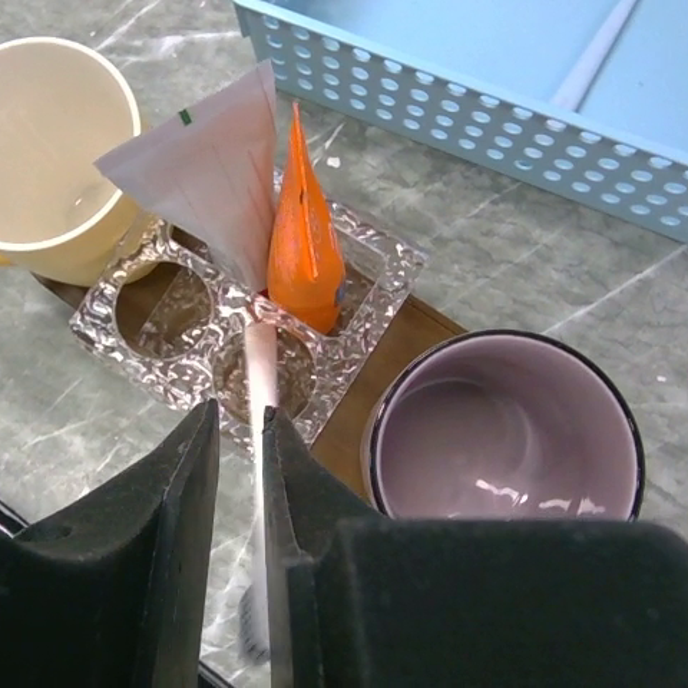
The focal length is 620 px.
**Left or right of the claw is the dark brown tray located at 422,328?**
right

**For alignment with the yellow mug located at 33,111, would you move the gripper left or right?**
left

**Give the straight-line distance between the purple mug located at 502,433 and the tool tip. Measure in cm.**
17

